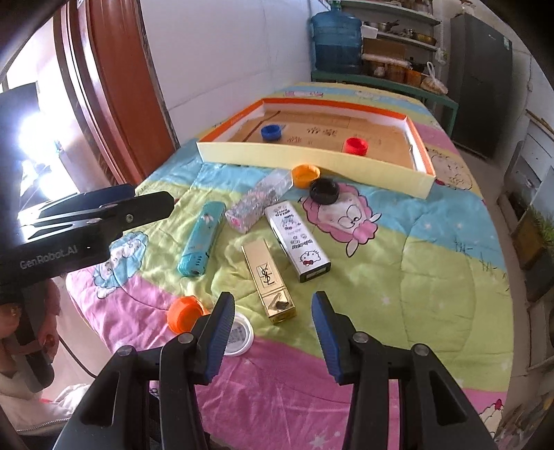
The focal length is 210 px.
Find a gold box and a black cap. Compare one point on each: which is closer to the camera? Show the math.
Gold box: at (277, 303), depth ≈ 12.8 cm
Black cap: at (324, 189), depth ≈ 20.6 cm
Comparison: 12.8 < 20.6
Closer: gold box
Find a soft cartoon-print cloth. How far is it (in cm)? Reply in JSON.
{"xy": [418, 271], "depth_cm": 14.6}
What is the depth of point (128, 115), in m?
0.219
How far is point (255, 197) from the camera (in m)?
0.192
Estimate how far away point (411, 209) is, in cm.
18.8
